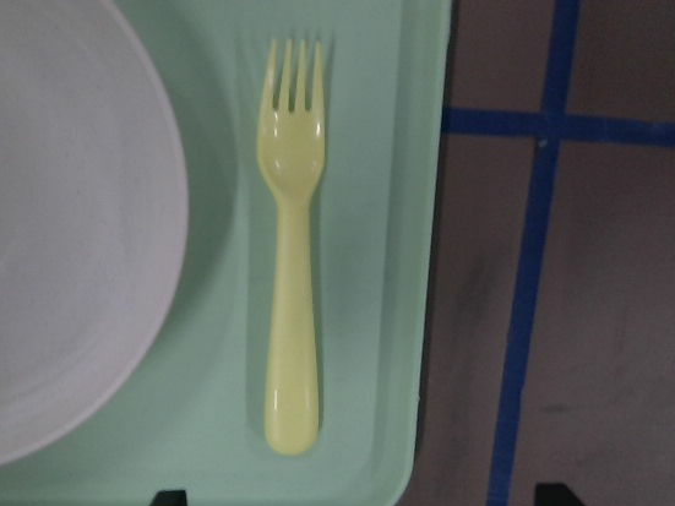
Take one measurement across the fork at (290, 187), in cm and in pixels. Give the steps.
True size ≈ 16.1 cm
Opposite edges: (290, 41), (290, 455)
Size in pixels = 455 − 41 = 414 px
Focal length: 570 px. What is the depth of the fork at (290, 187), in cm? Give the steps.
Depth = focal length × true size ÷ size in pixels = 570 × 16.1 ÷ 414 = 22.2 cm
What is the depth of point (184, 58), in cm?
20.7
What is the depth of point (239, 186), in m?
0.216
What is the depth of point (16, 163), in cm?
20.5
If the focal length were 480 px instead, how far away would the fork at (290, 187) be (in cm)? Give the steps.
Depth = focal length × true size ÷ size in pixels = 480 × 16.1 ÷ 414 = 18.7 cm
